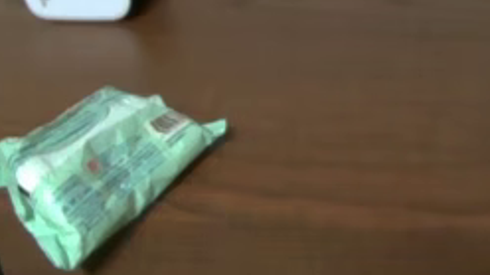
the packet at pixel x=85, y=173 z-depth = 305 millimeters.
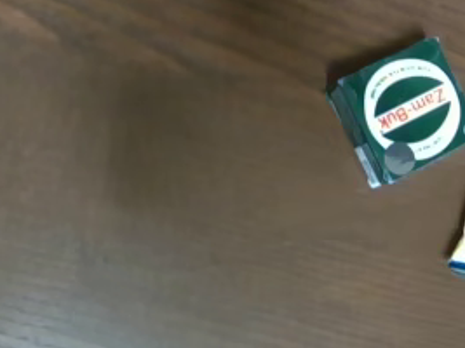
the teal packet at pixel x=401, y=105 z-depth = 304 millimeters.
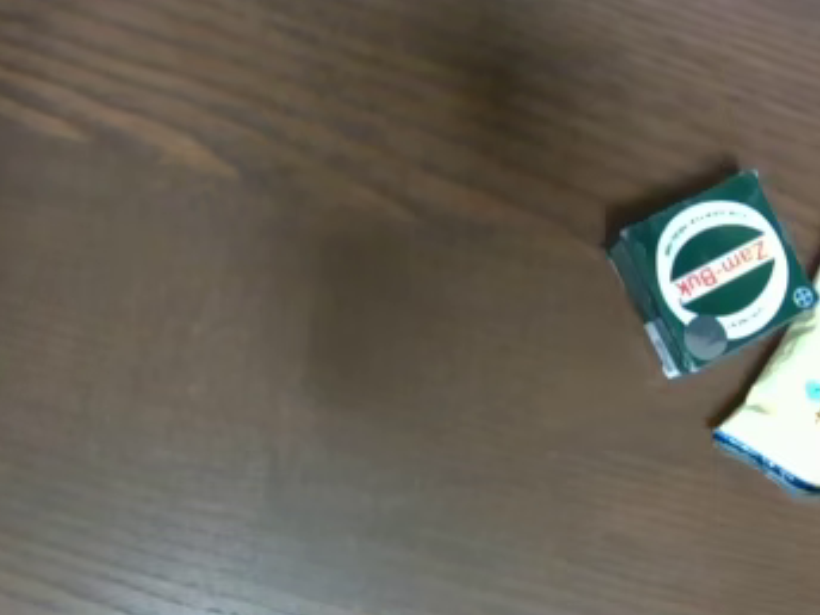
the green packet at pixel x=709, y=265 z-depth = 306 millimeters.
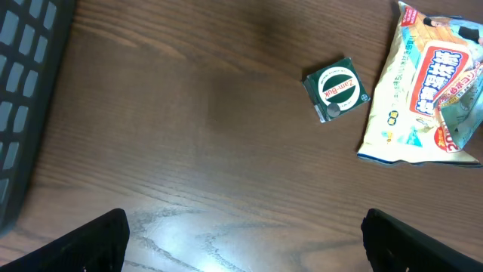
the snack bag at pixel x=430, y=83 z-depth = 290 millimeters.
